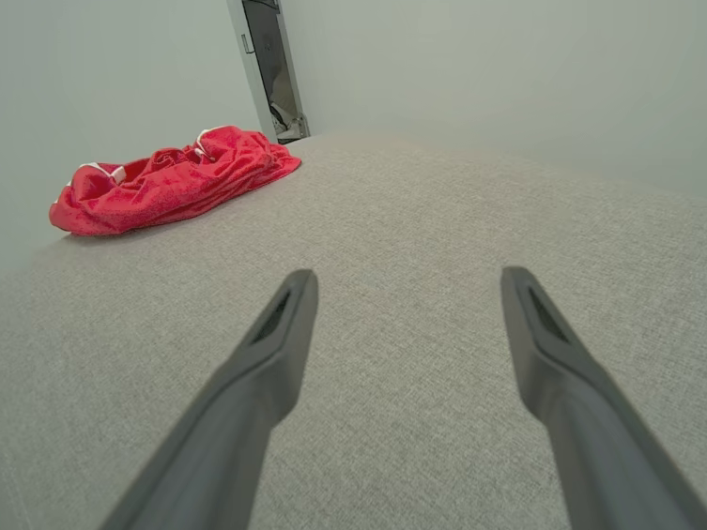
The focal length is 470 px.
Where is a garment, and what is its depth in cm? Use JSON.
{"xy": [151, 191], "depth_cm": 42.5}
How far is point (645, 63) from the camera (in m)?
0.627
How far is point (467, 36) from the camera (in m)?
0.798
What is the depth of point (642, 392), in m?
0.216
